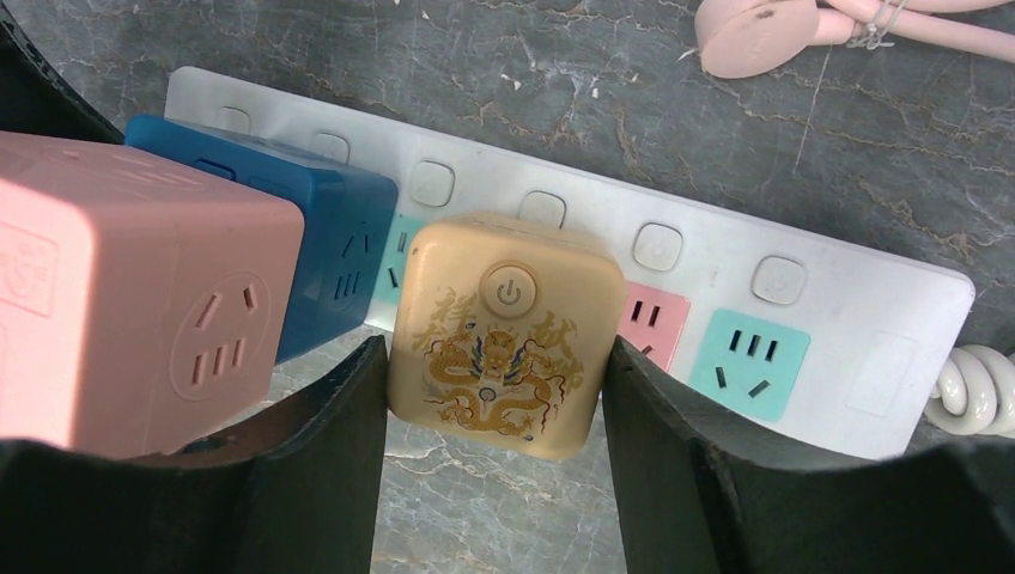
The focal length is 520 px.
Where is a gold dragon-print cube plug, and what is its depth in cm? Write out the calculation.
Location: (512, 286)
Edge pixels: (400, 302), (607, 358)
Size in the image = sqrt((607 - 400)^2 + (358 - 302)^2) = 214 px
True size: about 5.4 cm
Depth = focal length * true size / size in the image = 520 * 5.4 / 214 = 13.1 cm
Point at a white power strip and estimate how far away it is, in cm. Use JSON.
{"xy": [861, 310], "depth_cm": 16.9}
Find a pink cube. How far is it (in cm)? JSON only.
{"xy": [150, 250], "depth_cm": 9.0}
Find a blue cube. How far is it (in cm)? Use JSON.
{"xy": [344, 196], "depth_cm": 15.2}
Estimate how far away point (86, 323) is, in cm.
8.4
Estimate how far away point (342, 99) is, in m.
0.220
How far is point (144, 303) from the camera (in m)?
0.093
